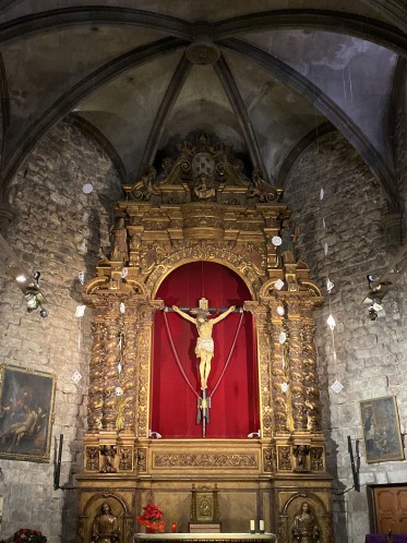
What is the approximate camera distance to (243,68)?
16071mm

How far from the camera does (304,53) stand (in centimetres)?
1502

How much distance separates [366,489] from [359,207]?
20.9ft

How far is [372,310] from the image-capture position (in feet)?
39.8

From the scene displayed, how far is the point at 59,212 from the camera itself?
15.4 m

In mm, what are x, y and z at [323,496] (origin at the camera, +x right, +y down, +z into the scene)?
(2462, 4616, 13121)

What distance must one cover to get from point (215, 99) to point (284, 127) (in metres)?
1.96

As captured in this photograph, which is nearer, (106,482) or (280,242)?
(106,482)

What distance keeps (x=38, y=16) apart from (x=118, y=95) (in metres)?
4.06

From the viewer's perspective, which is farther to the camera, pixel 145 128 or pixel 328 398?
pixel 145 128

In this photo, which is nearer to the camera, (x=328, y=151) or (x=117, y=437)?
(x=117, y=437)

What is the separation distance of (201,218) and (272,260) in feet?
6.50

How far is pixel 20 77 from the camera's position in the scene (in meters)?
14.7

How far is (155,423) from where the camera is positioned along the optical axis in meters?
14.5

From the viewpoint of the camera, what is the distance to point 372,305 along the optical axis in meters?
12.1

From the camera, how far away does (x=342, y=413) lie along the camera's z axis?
14.1 meters

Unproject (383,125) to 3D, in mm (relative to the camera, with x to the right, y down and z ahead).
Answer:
(4227, -3419, 14951)

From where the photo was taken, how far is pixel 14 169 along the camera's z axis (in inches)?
556

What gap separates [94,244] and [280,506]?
750 centimetres

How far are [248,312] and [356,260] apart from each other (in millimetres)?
2816

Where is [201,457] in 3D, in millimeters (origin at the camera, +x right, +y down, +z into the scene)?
(-41, 3922, 13616)
